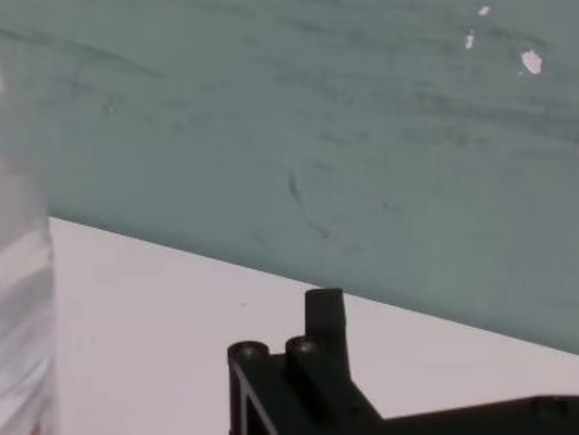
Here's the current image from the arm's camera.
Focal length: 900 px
Depth of the spot at (386,17) from the viewer?
(a) 38.4 cm (b) 61.7 cm

a

Depth to the spot at (165,319), please.
(a) 40.9 cm (b) 19.5 cm (c) 9.3 cm (d) 4.4 cm

a

Quick one: depth of the spot at (109,134)?
(a) 22.2 cm (b) 47.8 cm (c) 10.3 cm (d) 4.8 cm

b

Tell me the distance from the camera to the spot at (407,376).
(a) 19.6 cm (b) 37.4 cm

b

